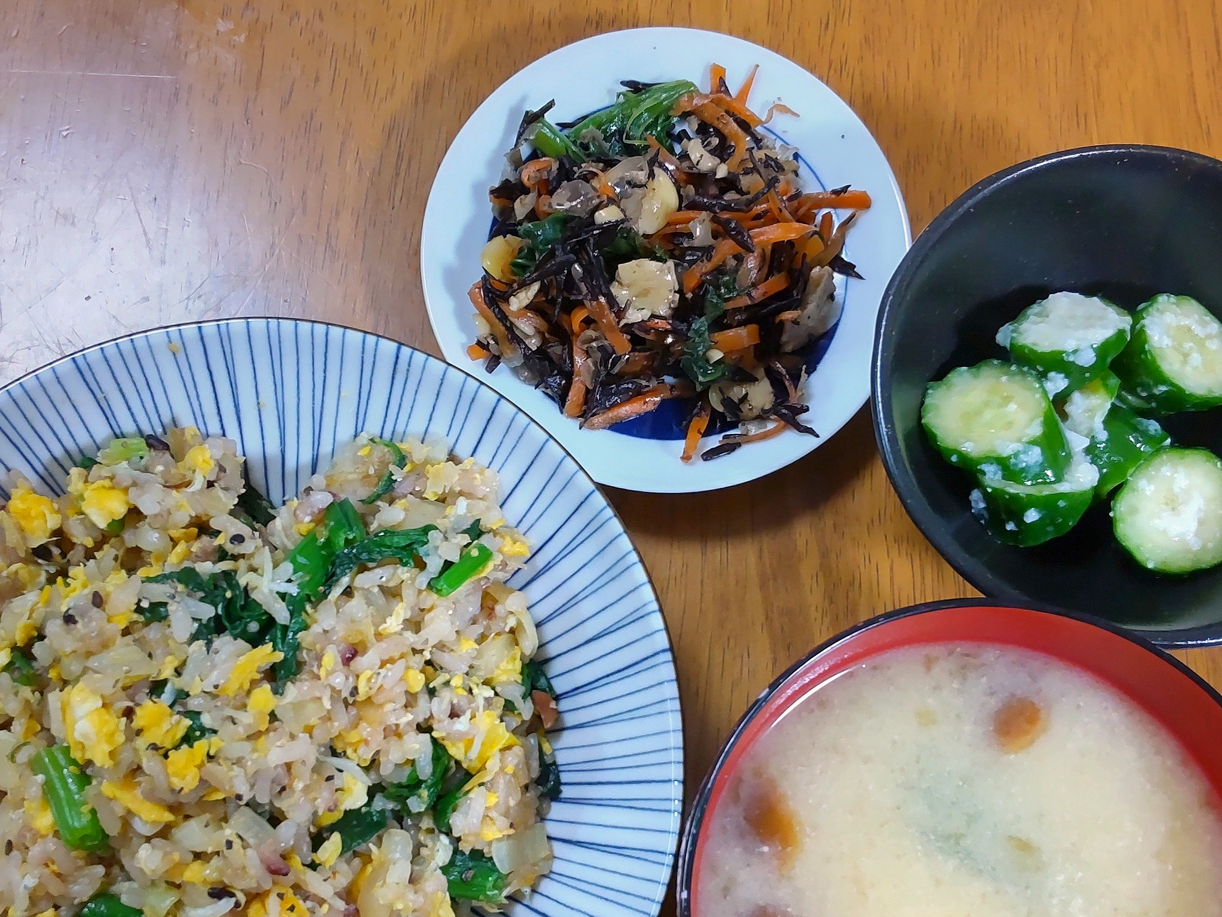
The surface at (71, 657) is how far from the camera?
Seen from the camera, the surface at (71, 657) lies at a depth of 25.3 centimetres.

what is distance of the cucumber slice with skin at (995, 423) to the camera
The distance between the lens and the cucumber slice with skin at (995, 423) is 28.4 centimetres.

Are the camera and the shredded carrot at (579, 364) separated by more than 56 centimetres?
No.

